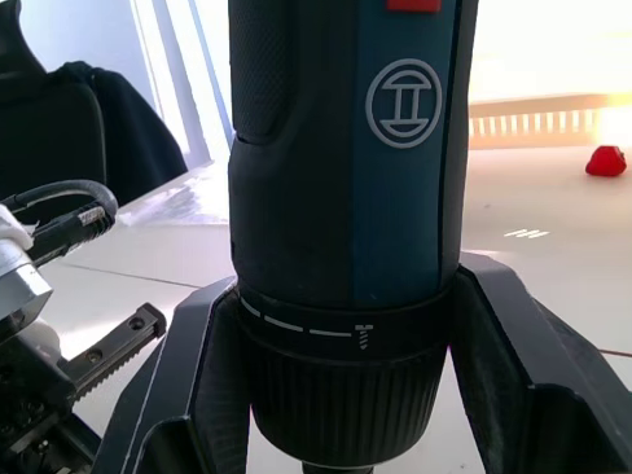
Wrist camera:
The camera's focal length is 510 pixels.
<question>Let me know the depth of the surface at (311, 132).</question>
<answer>About 6.7 centimetres</answer>
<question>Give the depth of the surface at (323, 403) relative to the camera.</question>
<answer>About 7.9 centimetres</answer>
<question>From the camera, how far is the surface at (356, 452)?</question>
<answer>About 8.5 centimetres</answer>
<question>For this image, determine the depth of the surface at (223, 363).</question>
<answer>About 7.5 centimetres</answer>
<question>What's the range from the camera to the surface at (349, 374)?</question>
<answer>About 7.6 centimetres</answer>
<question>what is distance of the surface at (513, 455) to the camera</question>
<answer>About 6.4 centimetres</answer>
